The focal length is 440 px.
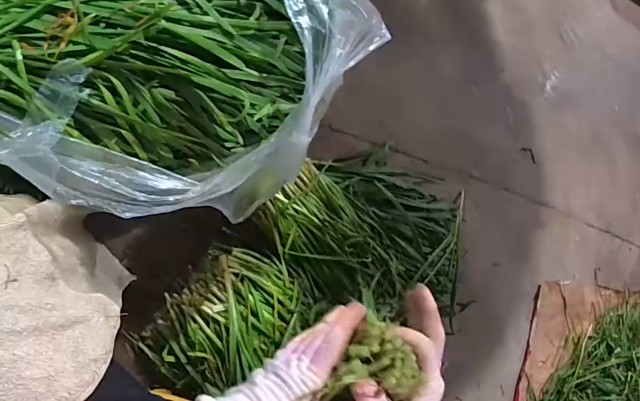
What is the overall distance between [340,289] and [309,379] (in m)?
0.365

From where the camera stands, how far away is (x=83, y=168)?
38.5 centimetres

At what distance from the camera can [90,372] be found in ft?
1.028

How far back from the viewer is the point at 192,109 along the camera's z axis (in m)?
0.418

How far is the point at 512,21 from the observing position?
99.9 centimetres

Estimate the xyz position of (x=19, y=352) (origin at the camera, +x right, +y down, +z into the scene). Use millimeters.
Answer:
(-222, 124, 266)

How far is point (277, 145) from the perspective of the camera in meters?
0.415

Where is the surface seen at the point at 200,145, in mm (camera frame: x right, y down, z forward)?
(-122, -57, 438)

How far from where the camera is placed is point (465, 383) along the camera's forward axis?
2.999 ft

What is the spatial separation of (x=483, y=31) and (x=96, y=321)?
0.994 meters

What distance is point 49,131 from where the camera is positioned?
1.148 feet

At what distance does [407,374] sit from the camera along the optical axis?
1.053 ft

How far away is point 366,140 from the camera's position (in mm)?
871

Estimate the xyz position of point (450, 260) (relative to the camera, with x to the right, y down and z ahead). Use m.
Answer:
(0.275, 0.124, 0.883)

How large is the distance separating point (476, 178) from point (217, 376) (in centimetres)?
67.1
